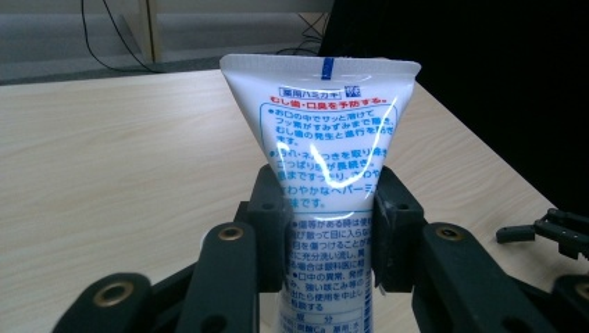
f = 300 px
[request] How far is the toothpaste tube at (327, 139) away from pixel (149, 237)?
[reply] Just about 25.2 cm.
